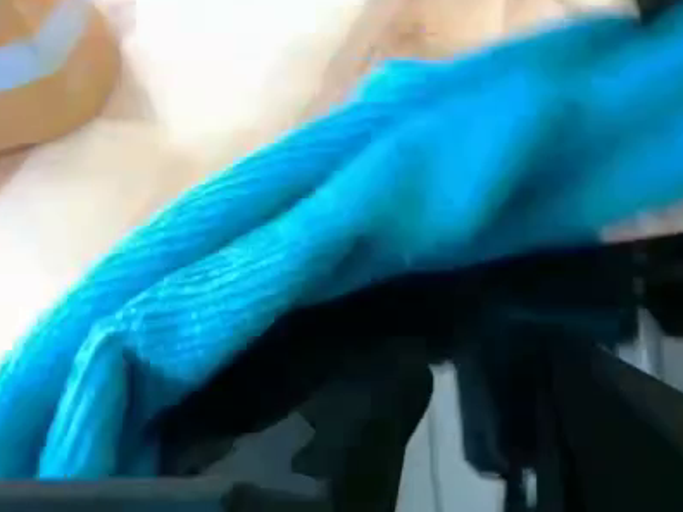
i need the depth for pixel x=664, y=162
3.6 inches
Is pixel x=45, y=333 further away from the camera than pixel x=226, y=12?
nope
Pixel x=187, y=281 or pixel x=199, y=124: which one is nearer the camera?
pixel x=187, y=281
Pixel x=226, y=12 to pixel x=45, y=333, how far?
6.6 inches
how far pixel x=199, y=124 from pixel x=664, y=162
5.5 inches
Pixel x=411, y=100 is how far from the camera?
3.7 inches
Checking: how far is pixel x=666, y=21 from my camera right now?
3.4 inches
